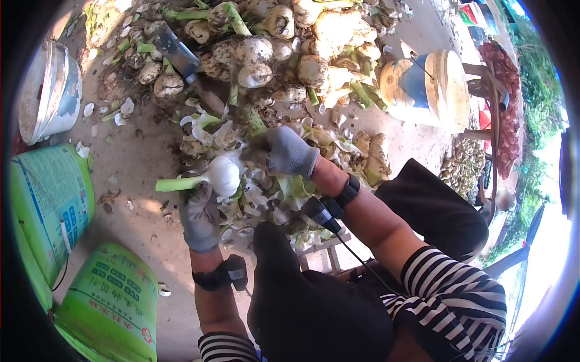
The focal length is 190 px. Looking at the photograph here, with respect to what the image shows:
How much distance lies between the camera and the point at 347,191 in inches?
11.00

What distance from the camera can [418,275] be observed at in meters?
0.175

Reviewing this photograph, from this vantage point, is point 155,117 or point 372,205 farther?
point 155,117

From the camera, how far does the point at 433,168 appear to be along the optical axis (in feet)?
2.733

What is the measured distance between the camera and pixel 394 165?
2.171 feet

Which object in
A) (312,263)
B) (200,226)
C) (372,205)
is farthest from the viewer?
(312,263)

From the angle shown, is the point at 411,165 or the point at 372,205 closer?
the point at 372,205

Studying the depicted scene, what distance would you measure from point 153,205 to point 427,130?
1.115 m

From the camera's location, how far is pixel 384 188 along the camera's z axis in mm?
484

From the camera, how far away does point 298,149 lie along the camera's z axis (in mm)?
275

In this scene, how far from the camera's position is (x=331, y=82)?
0.355 m

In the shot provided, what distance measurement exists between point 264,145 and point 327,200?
130 millimetres

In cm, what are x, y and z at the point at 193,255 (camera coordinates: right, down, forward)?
(-16.6, 13.6, 25.7)

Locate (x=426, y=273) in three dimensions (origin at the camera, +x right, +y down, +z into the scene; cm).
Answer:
(17.3, 12.7, 16.6)

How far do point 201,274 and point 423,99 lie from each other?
25.71 inches

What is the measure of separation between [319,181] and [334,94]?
9.06 inches

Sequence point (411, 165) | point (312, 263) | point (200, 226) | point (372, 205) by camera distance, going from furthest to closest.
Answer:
point (312, 263) > point (411, 165) > point (372, 205) > point (200, 226)

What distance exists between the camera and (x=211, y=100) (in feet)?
1.089

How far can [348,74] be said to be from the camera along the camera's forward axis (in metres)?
0.348

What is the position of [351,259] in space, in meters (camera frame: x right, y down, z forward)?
(0.258, 0.368, 0.715)

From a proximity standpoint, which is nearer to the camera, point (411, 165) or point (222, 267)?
point (222, 267)

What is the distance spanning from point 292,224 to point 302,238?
0.067 m

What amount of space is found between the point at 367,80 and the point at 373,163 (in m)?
0.258
